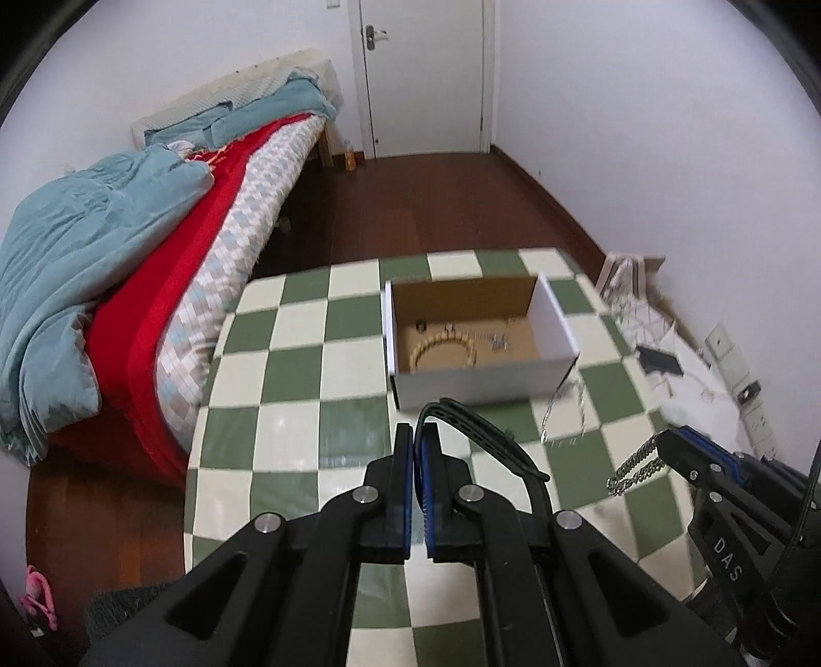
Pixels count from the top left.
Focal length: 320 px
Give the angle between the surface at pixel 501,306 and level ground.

Around 87°

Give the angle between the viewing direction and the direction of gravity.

Around 40°

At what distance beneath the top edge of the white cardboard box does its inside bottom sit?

Around 2.8 in

